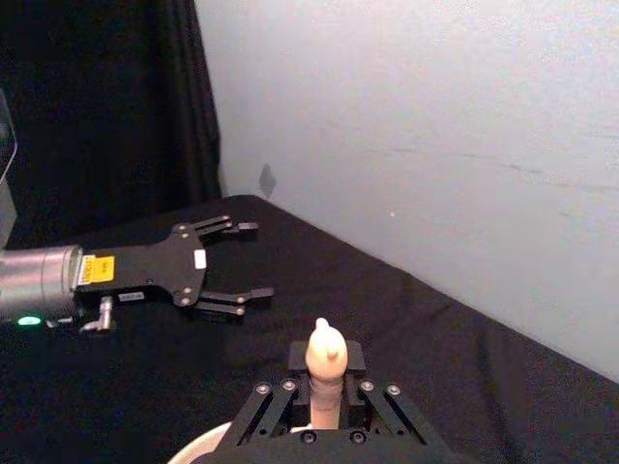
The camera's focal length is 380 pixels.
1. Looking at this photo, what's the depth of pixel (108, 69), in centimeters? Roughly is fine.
Its depth is about 78 cm.
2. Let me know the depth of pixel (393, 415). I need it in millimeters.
I'd say 120 mm.
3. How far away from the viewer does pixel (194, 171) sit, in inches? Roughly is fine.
Close to 36 in.
